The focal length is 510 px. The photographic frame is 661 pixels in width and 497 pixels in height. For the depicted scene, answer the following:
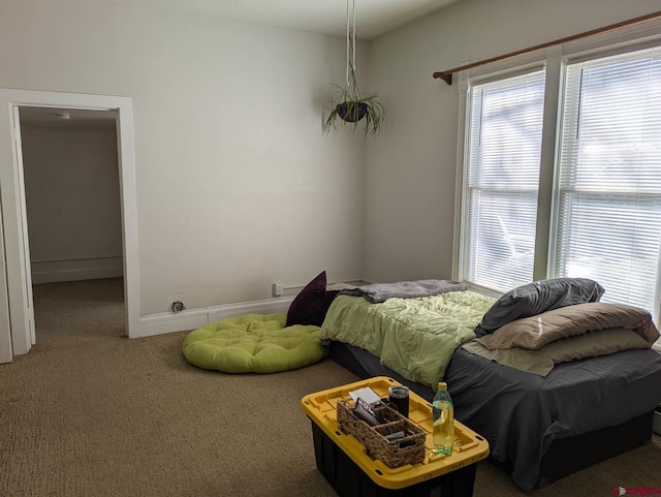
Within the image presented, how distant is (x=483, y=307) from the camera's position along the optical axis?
338 cm

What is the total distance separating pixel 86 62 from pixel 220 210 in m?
1.54

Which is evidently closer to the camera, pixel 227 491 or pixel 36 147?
pixel 227 491

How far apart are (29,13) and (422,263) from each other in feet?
11.8

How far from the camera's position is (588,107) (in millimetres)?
3104

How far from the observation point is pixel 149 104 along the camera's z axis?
4.15 meters

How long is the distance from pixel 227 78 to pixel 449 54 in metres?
1.88

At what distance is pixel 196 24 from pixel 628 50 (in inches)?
126

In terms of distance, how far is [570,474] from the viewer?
2367 millimetres

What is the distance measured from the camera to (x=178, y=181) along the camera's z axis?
171 inches

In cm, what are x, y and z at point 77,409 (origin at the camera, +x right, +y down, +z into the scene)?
(-149, 95, 301)

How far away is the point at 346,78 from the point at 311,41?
48 centimetres

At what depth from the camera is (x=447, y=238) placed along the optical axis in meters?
4.20

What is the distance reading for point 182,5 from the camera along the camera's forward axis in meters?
4.00

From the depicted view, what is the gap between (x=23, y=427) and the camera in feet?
9.16

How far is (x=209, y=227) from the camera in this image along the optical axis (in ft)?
14.8

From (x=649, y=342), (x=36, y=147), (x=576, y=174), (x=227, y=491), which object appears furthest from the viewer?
(x=36, y=147)

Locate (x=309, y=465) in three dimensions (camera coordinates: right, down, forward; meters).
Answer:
(-0.10, 1.04, 2.45)

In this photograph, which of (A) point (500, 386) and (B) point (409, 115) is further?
(B) point (409, 115)

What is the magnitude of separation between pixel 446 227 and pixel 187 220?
87.0 inches

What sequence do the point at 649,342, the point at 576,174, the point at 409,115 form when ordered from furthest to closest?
the point at 409,115, the point at 576,174, the point at 649,342

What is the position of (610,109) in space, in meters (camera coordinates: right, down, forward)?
(1.65, -0.82, 2.99)
